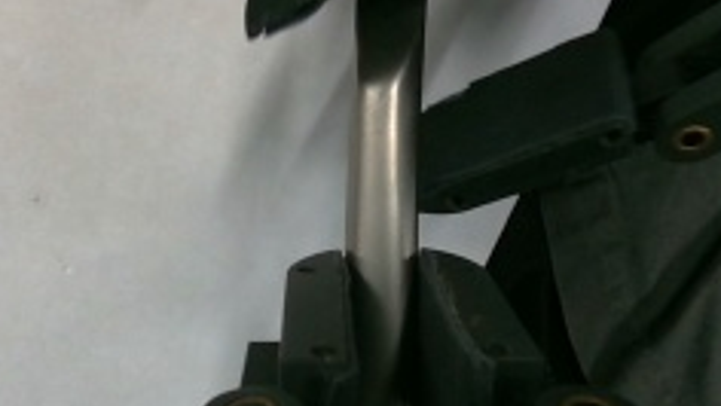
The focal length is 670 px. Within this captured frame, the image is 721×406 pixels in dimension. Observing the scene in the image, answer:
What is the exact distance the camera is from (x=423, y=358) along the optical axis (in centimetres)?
8.8

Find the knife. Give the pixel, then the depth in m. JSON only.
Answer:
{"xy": [386, 154], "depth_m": 0.093}

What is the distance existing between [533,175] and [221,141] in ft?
0.198

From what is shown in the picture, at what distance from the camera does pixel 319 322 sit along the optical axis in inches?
2.98

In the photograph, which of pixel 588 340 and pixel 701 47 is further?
pixel 588 340

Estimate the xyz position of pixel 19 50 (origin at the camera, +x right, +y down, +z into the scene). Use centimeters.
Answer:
(-6.2, -2.8, 12.0)

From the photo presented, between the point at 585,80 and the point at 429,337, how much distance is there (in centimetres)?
5.1

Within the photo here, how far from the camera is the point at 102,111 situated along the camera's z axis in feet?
0.409

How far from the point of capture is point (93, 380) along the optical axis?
0.120 meters

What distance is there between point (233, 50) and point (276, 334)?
5.8 cm

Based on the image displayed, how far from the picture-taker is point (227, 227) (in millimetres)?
132

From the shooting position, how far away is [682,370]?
225 millimetres

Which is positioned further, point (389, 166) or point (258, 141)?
point (258, 141)

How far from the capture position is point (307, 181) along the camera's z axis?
138 millimetres

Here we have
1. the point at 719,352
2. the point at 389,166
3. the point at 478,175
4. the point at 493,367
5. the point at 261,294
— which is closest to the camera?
the point at 493,367

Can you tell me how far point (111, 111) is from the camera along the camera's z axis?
0.411 ft

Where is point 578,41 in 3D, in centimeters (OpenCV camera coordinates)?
(3.6, -2.7, 11.6)

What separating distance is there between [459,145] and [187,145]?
5.3 cm
